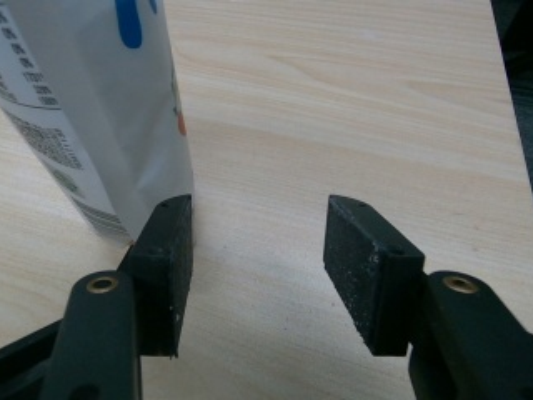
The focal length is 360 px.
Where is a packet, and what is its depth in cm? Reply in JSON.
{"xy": [69, 59], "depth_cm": 6.9}
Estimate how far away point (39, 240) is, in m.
0.16
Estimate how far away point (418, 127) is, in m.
0.20
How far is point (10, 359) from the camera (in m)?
0.06
